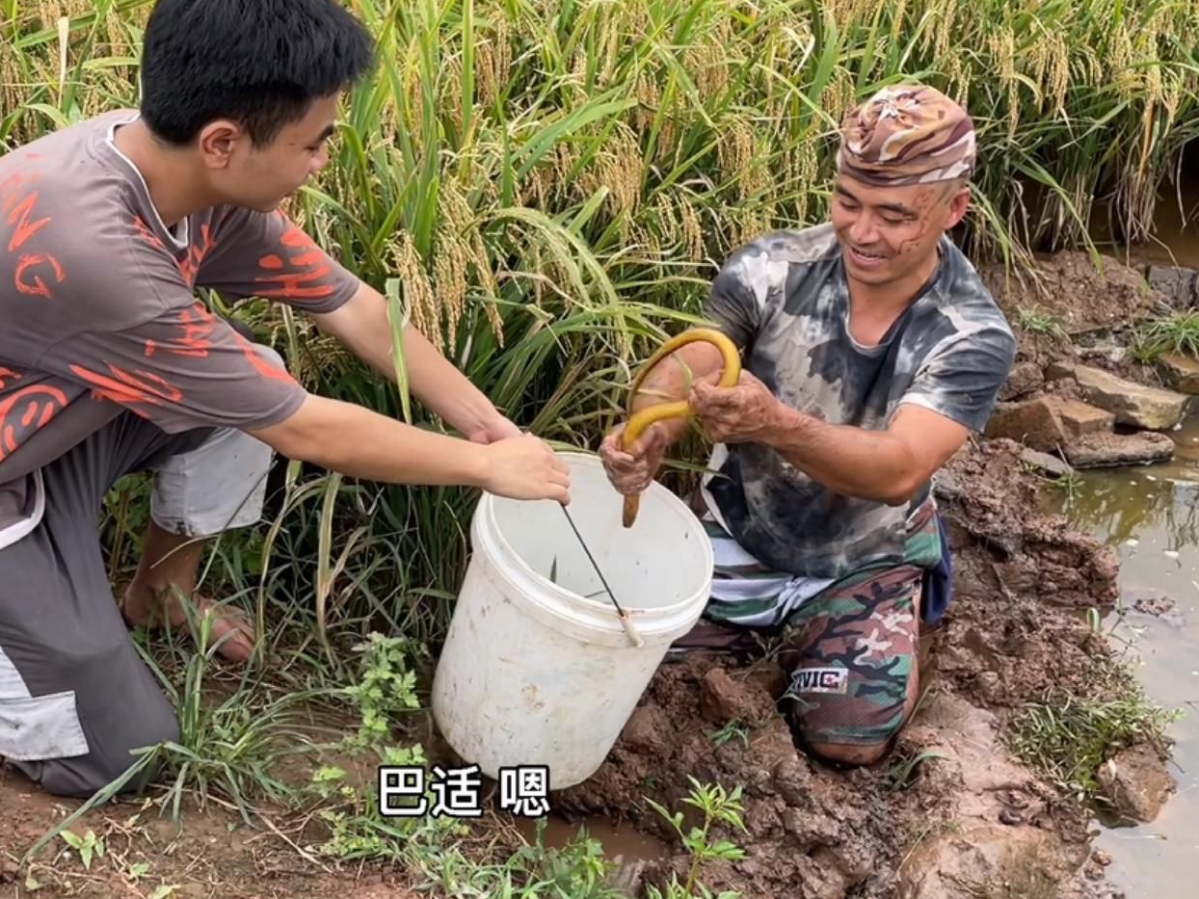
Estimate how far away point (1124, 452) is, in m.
3.50
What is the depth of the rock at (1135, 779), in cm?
253.9
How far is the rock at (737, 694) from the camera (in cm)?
254.3
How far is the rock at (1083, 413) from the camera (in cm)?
354.9
